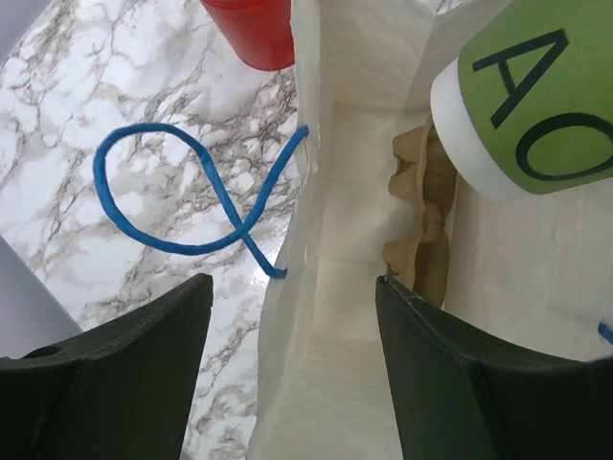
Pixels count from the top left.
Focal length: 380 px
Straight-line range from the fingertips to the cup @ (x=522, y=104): 9.9 cm.
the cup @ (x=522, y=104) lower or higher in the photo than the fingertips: Higher.
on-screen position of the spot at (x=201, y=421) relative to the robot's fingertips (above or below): Below.
